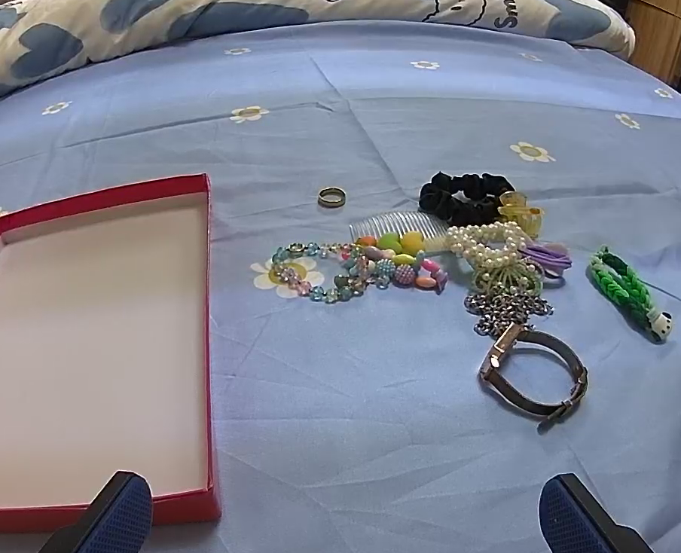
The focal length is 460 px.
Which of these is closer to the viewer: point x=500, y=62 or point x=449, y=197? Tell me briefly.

Point x=449, y=197, it seems.

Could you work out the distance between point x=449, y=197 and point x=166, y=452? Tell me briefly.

Best guess: 0.283 meters.

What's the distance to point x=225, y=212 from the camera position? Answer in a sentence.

It's about 0.382 meters away.

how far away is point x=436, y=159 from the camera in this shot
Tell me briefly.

Somewhere near 0.460 meters.

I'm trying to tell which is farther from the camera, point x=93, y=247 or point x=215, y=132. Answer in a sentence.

That would be point x=215, y=132.

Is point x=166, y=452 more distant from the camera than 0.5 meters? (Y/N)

N

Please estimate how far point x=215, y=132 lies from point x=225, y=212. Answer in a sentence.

That's roughly 0.165 meters.

